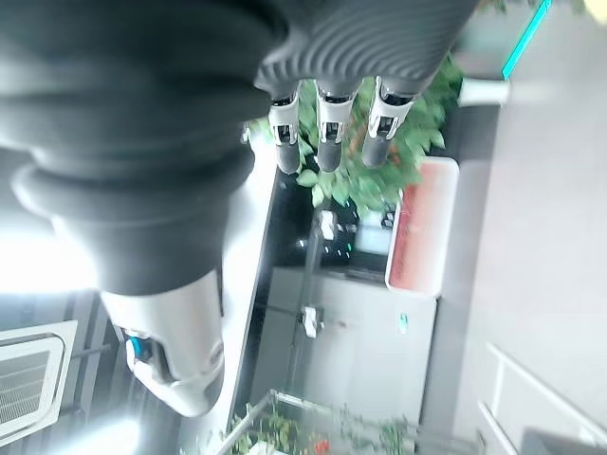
### please estimate depth for the spot at (119, 289)
[1] 7.8 centimeters [2] 5.2 centimeters
1

### please estimate depth for the spot at (139, 187)
[1] 6.0 centimeters [2] 20.3 centimeters [3] 3.3 centimeters [4] 11.0 centimeters
1

### please estimate depth for the spot at (263, 57)
[1] 3.6 centimeters [2] 10.6 centimeters [3] 18.1 centimeters [4] 6.2 centimeters
4

### please estimate depth for the spot at (118, 261)
[1] 7.1 centimeters [2] 5.0 centimeters
1

### please estimate depth for the spot at (285, 15)
[1] 3.2 centimeters [2] 12.2 centimeters [3] 6.3 centimeters
3

### please estimate depth for the spot at (122, 209)
[1] 3.5 centimeters [2] 6.1 centimeters
2

### Guess how far the spot at (196, 136) is from the lens.
[1] 5.9 centimeters [2] 10.1 centimeters [3] 17.5 centimeters
1

### dist the spot at (196, 136) to the spot at (122, 209)?
[1] 4.0 centimeters [2] 2.2 centimeters
2

